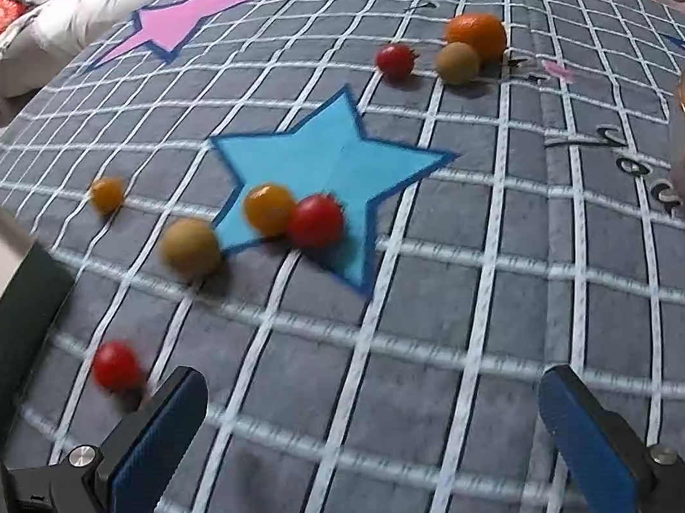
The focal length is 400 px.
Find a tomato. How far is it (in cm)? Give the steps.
Location: (317, 220)
Opposite edges: (311, 249), (326, 193)
Apparent size = √((326 - 311)² + (249 - 193)²) = 58 px
Real size ≈ 2.3 cm
Distance from the camera = focal length × real size / apparent size = 400 × 2.3 / 58 = 15.9 cm
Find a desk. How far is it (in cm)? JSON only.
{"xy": [447, 398], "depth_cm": 12.8}
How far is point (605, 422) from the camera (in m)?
0.076
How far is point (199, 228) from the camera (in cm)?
15.1
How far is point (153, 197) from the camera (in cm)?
19.2
